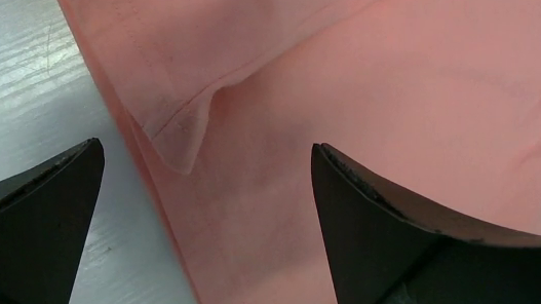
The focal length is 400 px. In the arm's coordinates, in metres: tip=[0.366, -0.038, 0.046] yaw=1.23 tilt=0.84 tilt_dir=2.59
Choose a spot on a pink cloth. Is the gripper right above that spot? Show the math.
Pink cloth: pixel (265, 4)
Spot straight below the gripper: (191, 135)
Gap right in the image ≈ 0.035 m
Gap up in the image ≈ 0.061 m
Image right, in the arm's axes = (cos(yaw), sin(yaw)) = (cos(1.23), sin(1.23)) = (0.334, 0.942)
Image up, in the arm's axes = (-sin(yaw), cos(yaw)) = (-0.942, 0.334)
Move = gap right · image right + gap up · image up = 0.035 · (0.334, 0.942) + 0.061 · (-0.942, 0.334) = (-0.046, 0.053) m
New position = tip + move = (0.366, -0.038) + (-0.046, 0.053) = (0.320, 0.015) m
Distance to move = √((-0.046)² + 0.053²) = 0.070 m
Lined up (within 0.02 m)? 0.070 ≥ 0.02, so no
